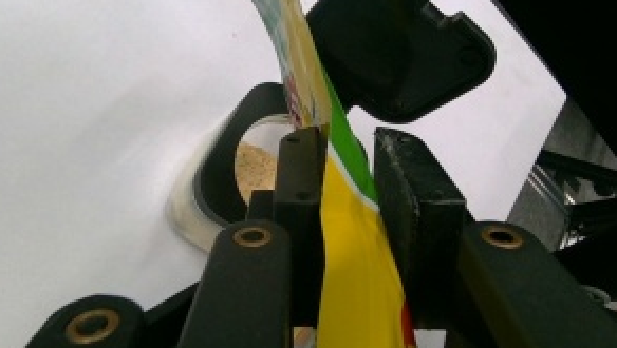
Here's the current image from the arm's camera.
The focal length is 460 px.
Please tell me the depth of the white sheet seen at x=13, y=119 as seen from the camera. 23.9 cm
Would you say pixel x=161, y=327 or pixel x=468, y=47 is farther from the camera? pixel x=468, y=47
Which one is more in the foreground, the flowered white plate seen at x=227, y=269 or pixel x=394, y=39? I can't find the flowered white plate in this picture.
